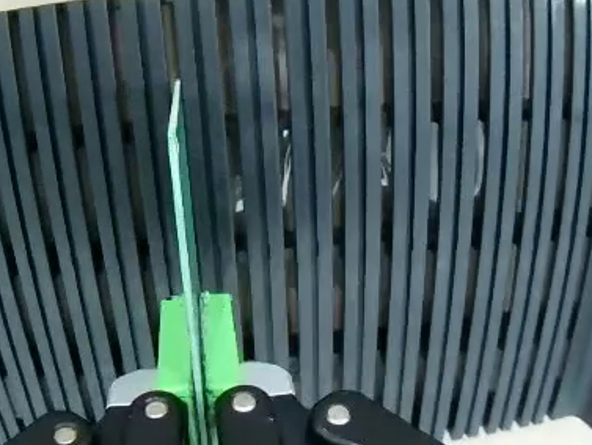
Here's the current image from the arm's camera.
The camera depth at the ribbed rack @ (434, 192) is 18 centimetres.
Comparing point (484, 271) and point (165, 38), the more distant object is point (484, 271).
Point (357, 227) has a depth from the camera of 18 centimetres.
Point (518, 356) lies at roughly 21 centimetres from the camera.
The ribbed rack @ (434, 192) lies at a distance from point (336, 5) of about 7 centimetres.
